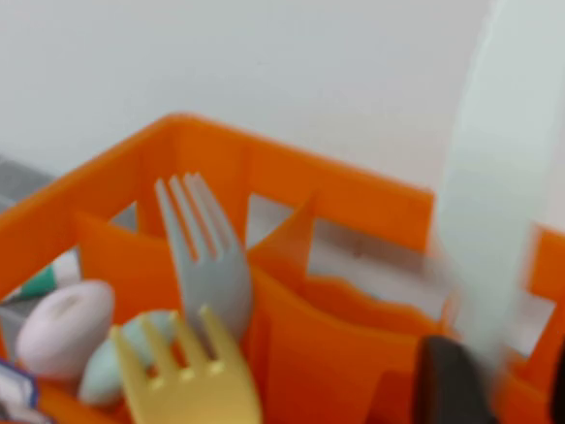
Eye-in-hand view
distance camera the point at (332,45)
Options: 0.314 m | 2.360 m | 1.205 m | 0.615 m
0.314 m
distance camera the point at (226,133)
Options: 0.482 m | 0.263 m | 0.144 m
0.263 m
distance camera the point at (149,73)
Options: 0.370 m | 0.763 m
0.370 m
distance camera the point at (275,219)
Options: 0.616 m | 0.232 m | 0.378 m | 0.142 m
0.378 m
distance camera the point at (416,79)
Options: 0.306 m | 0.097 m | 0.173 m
0.306 m
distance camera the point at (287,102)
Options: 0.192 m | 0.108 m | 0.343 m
0.343 m
